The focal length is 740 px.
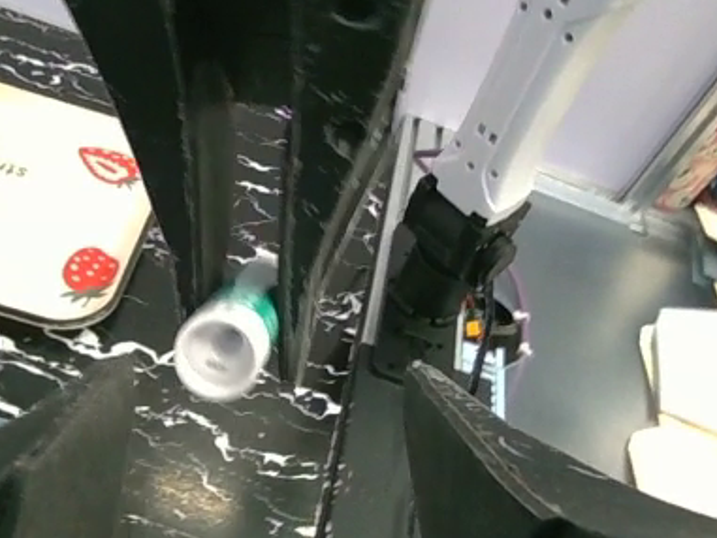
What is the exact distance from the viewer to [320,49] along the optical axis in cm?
13.6

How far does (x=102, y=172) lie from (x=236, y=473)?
315 mm

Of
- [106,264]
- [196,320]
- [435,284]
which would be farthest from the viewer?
[435,284]

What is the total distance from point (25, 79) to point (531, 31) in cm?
51.6

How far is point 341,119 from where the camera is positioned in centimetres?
15.1

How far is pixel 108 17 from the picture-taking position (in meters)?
0.13

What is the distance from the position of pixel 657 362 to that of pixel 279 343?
0.61 metres

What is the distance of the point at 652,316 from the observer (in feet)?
2.58

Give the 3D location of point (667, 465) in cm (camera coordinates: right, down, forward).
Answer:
(25.6, 16.5, 63.6)

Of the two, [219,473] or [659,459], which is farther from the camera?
[659,459]

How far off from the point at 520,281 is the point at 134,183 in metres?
0.39

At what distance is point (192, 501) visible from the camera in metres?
0.47

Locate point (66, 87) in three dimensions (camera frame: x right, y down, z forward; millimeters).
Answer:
(-300, -187, 730)

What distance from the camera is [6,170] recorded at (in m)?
0.62

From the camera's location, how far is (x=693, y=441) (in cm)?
66.6

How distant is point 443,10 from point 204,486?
22.91 inches

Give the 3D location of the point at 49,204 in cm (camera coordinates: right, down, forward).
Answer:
(-26.5, -5.6, 60.8)

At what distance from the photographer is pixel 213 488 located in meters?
0.49

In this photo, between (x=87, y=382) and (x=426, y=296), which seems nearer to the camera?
(x=87, y=382)

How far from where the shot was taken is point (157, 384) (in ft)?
1.73

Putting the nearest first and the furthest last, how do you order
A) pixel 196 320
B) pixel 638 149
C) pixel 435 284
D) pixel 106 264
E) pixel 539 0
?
pixel 196 320 < pixel 539 0 < pixel 106 264 < pixel 435 284 < pixel 638 149

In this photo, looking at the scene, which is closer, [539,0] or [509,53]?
[539,0]

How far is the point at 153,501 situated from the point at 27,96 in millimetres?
438
